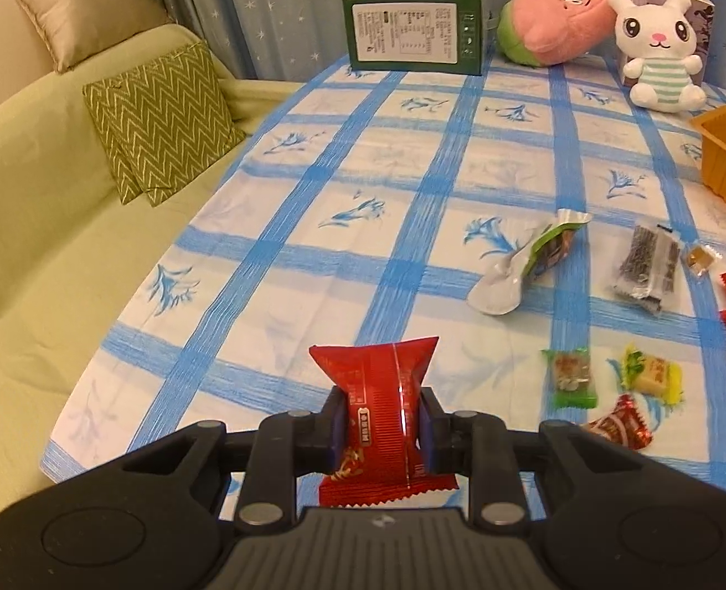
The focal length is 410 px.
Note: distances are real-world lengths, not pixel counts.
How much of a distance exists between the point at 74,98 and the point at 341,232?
106.9 centimetres

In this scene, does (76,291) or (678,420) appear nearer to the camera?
(678,420)

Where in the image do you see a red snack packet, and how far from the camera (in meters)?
[380, 416], 0.133 meters

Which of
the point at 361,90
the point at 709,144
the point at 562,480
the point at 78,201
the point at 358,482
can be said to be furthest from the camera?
the point at 78,201

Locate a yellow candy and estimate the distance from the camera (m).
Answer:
(652, 375), 0.201 m

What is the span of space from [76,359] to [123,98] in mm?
674

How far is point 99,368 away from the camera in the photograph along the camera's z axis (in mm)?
275

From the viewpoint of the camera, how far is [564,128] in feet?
1.327

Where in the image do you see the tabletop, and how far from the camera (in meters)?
(405,178), 0.373 meters

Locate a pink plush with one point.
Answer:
(554, 22)

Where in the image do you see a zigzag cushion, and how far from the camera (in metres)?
(164, 122), 0.981 metres

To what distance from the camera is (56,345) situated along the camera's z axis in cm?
78.4

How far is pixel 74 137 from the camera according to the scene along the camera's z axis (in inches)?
34.93

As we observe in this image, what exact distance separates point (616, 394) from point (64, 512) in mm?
261

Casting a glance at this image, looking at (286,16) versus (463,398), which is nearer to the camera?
(463,398)

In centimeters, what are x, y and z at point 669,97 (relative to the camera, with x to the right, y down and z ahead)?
(41.0, -27.0, 39.8)

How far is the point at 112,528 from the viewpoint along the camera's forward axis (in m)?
0.050

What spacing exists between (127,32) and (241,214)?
115.7 cm

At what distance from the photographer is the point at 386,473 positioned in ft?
0.421

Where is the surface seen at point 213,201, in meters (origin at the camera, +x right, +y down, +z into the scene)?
(-0.148, -0.092, 0.385)

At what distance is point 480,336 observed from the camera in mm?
254

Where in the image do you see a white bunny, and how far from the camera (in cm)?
[662,50], 36.9 cm

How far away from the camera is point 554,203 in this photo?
328 millimetres
